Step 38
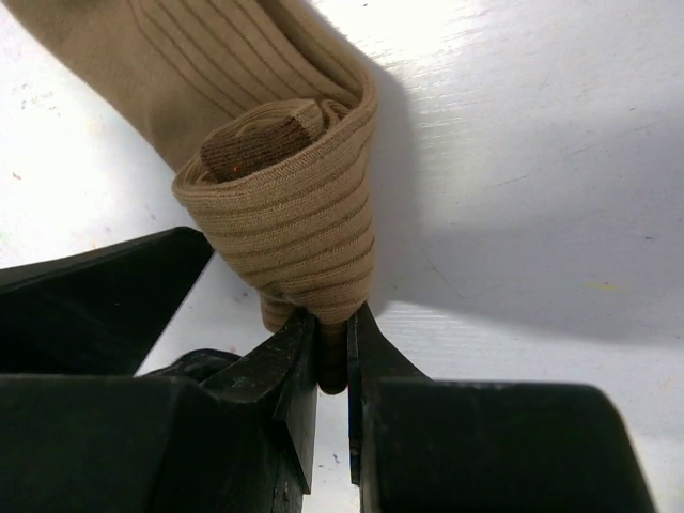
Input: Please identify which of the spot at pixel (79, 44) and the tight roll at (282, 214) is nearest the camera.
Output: The tight roll at (282, 214).
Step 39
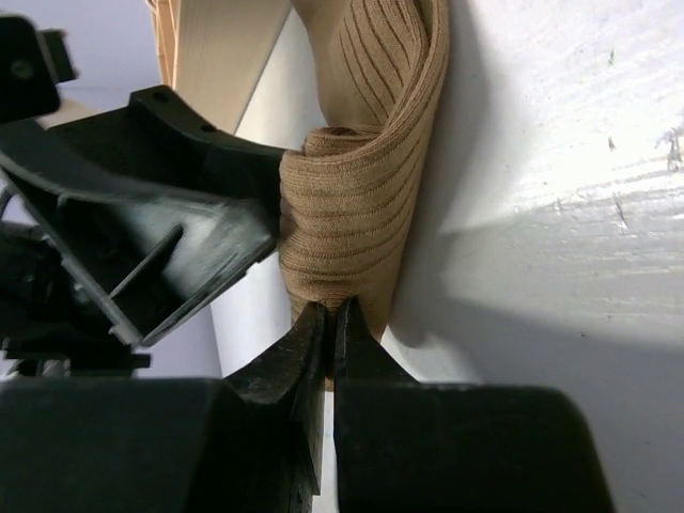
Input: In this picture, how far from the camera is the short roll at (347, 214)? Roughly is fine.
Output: 0.12 meters.
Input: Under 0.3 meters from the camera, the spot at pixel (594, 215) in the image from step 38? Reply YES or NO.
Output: YES.
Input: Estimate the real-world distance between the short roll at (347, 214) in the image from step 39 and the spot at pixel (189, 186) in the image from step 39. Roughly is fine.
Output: 0.10 meters.
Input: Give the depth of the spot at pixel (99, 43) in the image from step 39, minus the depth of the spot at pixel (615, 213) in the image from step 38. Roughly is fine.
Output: 0.50 meters.
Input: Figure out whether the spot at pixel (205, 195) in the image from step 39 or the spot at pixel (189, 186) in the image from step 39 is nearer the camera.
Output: The spot at pixel (205, 195) in the image from step 39.
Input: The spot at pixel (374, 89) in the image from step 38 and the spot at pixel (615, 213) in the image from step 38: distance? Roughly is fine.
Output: 0.07 meters.
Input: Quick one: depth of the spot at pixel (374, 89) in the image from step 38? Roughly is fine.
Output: 0.11 meters.
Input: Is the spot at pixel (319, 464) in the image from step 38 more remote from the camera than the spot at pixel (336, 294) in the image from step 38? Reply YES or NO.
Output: NO.
